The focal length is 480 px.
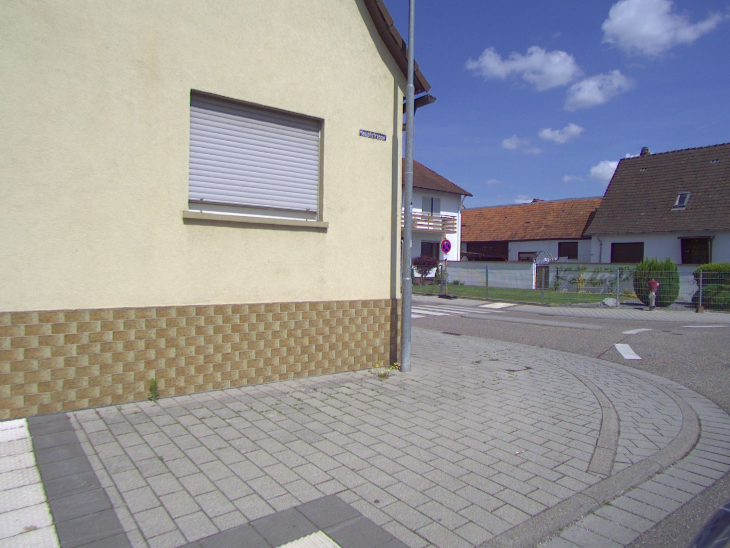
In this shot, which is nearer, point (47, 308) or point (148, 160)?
point (47, 308)

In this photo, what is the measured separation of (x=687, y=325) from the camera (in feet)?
41.2

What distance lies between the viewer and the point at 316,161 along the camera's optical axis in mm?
6176

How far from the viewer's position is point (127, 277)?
15.6ft

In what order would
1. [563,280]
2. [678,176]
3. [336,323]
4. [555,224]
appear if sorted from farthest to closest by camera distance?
[555,224], [678,176], [563,280], [336,323]

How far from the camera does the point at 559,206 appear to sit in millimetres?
35800

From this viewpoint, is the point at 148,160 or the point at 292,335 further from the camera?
the point at 292,335

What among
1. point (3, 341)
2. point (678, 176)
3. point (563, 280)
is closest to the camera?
point (3, 341)

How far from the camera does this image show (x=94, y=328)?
4529 millimetres

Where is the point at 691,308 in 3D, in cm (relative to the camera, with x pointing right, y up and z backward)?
(1094, -111, -1664)

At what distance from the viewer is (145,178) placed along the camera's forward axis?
15.9 feet

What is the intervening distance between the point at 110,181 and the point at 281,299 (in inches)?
87.9

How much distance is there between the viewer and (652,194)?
1105 inches

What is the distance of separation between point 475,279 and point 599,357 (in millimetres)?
22396

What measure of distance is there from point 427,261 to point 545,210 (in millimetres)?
12823

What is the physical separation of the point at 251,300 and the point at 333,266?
3.98 feet

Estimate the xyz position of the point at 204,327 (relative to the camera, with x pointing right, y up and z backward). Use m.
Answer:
(-1.75, -0.55, -5.18)

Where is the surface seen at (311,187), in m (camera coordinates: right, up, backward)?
(-0.69, 1.06, -6.12)

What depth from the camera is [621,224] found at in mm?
28149

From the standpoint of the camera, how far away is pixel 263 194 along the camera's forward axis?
225 inches

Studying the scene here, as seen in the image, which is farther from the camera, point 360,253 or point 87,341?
point 360,253

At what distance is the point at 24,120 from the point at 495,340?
8396mm

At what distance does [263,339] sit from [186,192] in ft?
5.95
